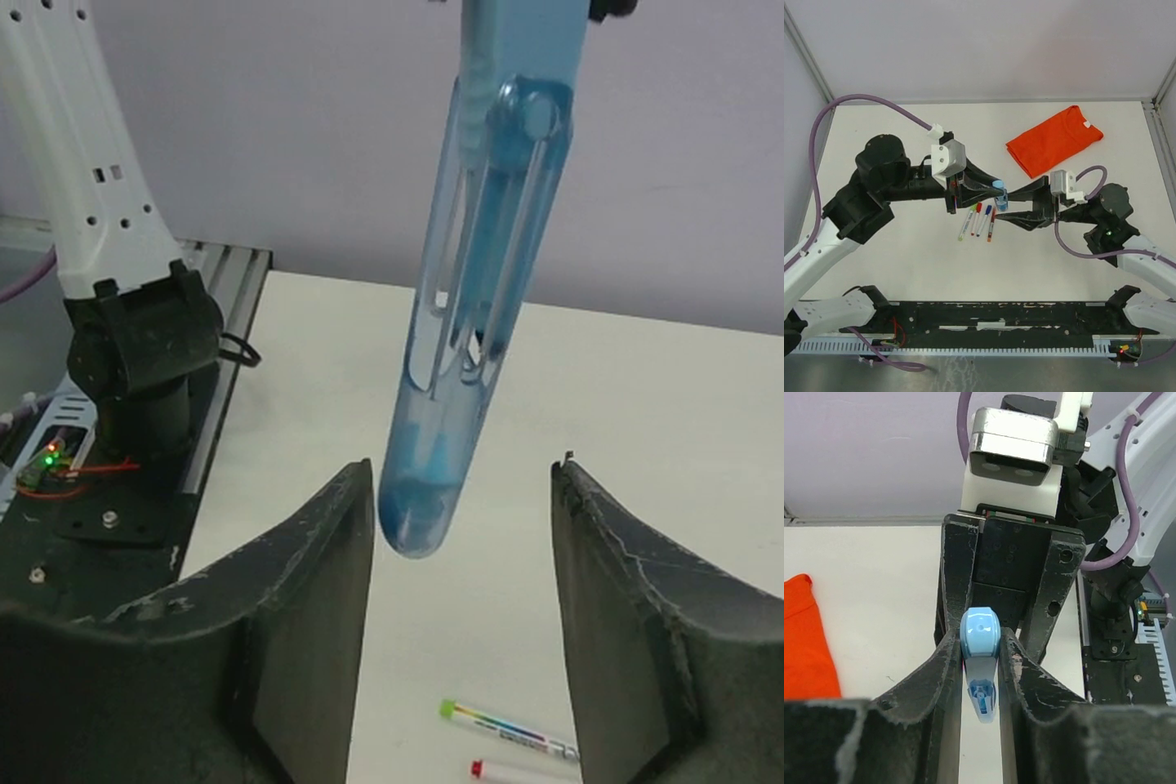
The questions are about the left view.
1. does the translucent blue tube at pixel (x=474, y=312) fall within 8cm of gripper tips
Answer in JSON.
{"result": true}
